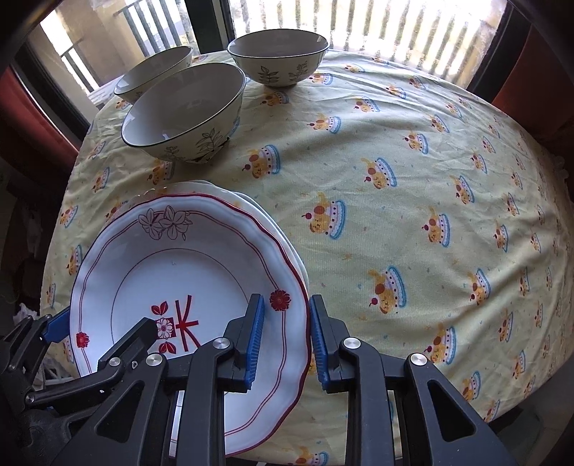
Find the yellow tablecloth. Give the pixel, then the depth in centimetres. -> (395, 179), 20 centimeters
